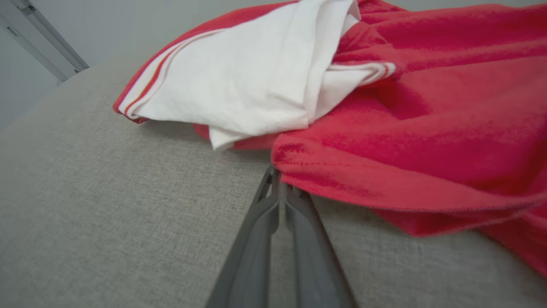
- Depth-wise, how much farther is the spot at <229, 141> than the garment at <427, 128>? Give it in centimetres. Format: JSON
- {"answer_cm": 2.9}
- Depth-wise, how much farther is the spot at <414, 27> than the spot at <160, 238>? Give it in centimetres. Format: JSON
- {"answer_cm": 2.6}
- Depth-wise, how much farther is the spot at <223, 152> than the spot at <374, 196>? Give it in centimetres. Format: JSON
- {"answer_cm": 6.4}
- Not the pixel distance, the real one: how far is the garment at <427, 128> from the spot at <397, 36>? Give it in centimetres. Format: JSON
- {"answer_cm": 10.1}
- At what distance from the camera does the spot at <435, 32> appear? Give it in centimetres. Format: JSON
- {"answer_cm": 14.1}
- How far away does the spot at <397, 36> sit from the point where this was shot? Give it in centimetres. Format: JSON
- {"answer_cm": 14.5}
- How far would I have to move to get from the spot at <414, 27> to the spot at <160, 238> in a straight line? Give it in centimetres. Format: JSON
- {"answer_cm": 20.9}
